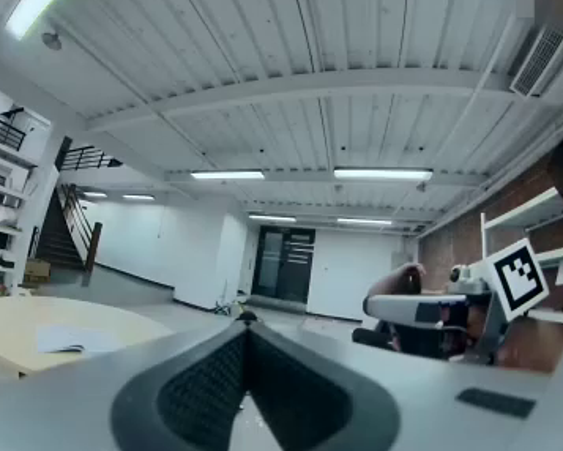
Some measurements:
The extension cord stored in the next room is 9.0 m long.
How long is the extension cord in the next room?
The extension cord is 9.0 m long.
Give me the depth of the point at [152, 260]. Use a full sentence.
The point at [152, 260] appears at a camera distance of 5.50 m.
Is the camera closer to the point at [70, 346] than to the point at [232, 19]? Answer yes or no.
yes
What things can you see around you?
Tables, stairs, ceiling lights, doors, shelves, a black-and-white marker, papers
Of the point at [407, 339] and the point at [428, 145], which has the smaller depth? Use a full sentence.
The nearer to the camera, of the point at [407, 339] and the point at [428, 145], is the point at [407, 339].
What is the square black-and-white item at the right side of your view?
It is a printed fiducial marker.
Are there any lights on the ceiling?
Yes, there are several lights on the ceiling.
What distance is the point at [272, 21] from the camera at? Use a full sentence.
Relative to the camera, the point at [272, 21] sits at a depth of 1.42 m.
